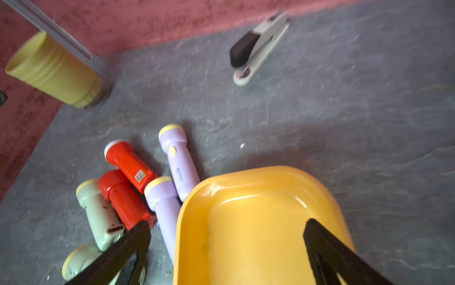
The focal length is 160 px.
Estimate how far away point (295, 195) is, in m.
0.179
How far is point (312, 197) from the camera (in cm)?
16.3
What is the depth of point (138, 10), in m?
0.437
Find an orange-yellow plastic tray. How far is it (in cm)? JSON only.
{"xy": [245, 212], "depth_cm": 19.6}
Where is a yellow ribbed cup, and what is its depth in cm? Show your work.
Location: (43, 64)
Opposite edges: (43, 91), (72, 54)
Apparent size = sqrt((72 - 43)^2 + (91 - 54)^2) = 47 px
Real size: about 10.5 cm
Distance = focal length * real size / apparent size = 160 * 10.5 / 47 = 35.7 cm
